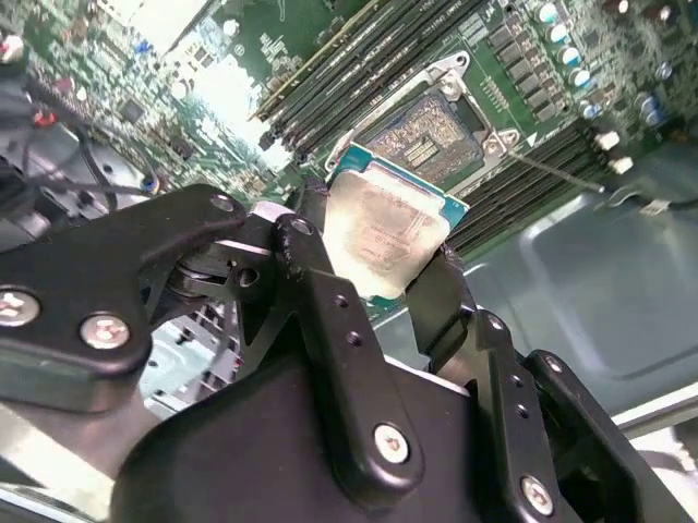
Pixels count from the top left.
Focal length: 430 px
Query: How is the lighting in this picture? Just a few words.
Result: Bright, with some washed-out glare
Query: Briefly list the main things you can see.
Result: Black gripper, processor, empty socket, memory slots, green circuit board, cables
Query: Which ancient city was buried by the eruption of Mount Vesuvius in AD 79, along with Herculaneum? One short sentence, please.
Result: Pompeii was buried by that eruption.
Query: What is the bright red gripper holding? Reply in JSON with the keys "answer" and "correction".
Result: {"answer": "a computer processor with a silvery metal lid", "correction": "the gripper is black, not bright red"}
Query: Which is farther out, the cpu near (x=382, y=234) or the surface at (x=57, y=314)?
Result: The cpu near (x=382, y=234) is the farther one.
